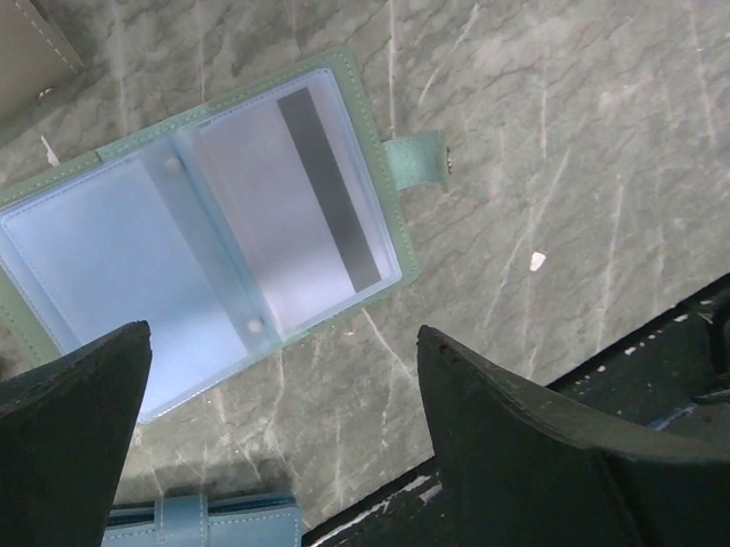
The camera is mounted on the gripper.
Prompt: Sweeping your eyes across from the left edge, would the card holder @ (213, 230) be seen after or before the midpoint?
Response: Before

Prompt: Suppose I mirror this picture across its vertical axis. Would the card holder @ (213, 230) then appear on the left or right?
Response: Right

